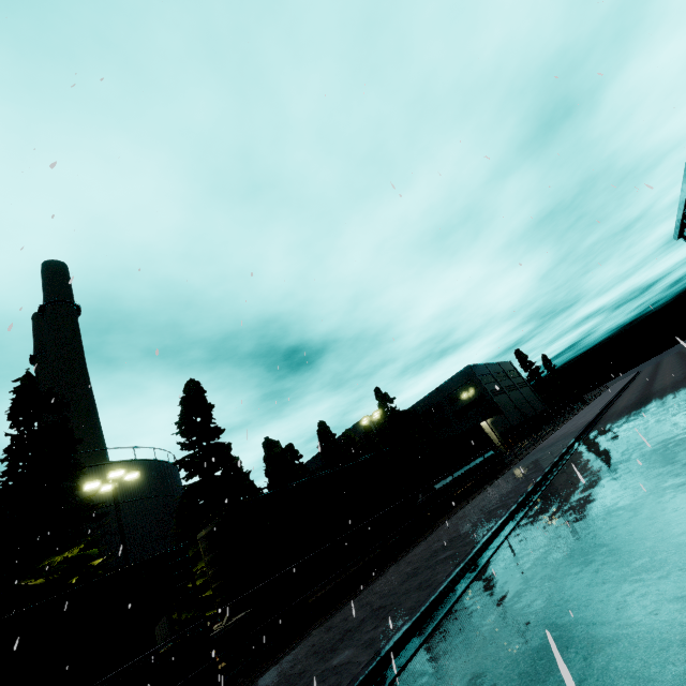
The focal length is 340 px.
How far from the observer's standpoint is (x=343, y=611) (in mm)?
11891

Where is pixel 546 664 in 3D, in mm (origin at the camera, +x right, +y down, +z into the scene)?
(2730, 4314, 4609)

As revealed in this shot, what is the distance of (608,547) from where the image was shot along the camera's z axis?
6809mm

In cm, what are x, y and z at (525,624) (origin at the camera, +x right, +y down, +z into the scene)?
(307, 473, 577)

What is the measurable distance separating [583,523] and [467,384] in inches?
2242

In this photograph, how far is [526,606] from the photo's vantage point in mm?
6312

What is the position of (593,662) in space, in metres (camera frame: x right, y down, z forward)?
(3.06, 3.91, 4.19)

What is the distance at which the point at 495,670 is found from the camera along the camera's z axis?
5.04 meters

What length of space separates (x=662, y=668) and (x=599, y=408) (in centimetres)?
3961

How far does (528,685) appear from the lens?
4402 mm

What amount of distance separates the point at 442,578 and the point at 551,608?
4.34m

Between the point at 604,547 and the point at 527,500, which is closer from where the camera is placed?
the point at 604,547

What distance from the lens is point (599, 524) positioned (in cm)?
809

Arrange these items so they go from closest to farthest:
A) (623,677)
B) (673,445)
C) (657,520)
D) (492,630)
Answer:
1. (623,677)
2. (492,630)
3. (657,520)
4. (673,445)

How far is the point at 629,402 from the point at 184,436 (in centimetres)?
3680

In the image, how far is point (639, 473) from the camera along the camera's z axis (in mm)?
10141

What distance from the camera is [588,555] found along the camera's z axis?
22.6 feet

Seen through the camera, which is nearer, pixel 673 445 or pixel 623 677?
pixel 623 677

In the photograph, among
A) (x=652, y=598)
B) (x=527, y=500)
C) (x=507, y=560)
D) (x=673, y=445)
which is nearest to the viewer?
(x=652, y=598)

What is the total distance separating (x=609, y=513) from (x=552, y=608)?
3967 millimetres

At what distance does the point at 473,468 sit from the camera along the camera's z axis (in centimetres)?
2641

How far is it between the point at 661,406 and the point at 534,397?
62141 millimetres

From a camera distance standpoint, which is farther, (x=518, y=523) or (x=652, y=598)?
(x=518, y=523)
